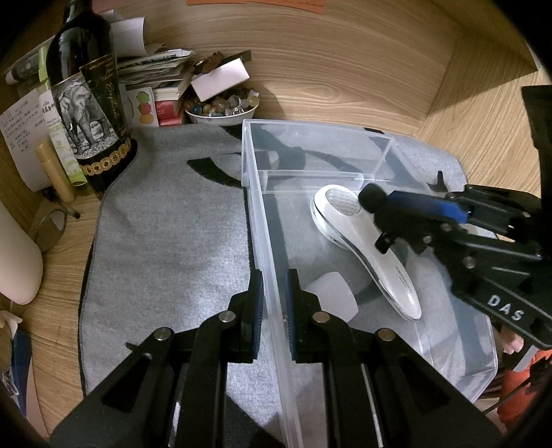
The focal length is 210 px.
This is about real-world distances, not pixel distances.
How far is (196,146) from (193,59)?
0.156 metres

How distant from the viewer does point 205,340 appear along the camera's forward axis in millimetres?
62

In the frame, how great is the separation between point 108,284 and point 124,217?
0.068 meters

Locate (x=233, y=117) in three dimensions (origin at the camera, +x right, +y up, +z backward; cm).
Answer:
(-5.3, 13.4, -24.1)

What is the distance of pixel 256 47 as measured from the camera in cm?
23.6

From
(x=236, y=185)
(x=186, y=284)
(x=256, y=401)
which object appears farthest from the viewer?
(x=236, y=185)

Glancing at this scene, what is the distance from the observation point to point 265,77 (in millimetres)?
281

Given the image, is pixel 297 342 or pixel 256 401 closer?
pixel 297 342

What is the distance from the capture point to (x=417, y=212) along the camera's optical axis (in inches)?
4.62

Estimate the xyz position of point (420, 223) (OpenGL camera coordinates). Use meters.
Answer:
(0.098, 0.000, -0.119)

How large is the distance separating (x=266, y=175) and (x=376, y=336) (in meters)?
0.189

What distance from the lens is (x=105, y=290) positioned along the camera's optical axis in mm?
129

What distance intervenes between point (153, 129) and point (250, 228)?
0.202m

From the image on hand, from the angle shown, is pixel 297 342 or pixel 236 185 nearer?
pixel 297 342

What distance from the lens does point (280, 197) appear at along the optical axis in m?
0.214

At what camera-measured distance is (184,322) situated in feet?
0.436

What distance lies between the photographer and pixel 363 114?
1.176ft

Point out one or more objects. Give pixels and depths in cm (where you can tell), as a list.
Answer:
- small black microphone (373, 198)
- dark wine bottle (83, 90)
- small white block (331, 296)
- mat (166, 224): 17.5 cm
- clear plastic bin (386, 138)
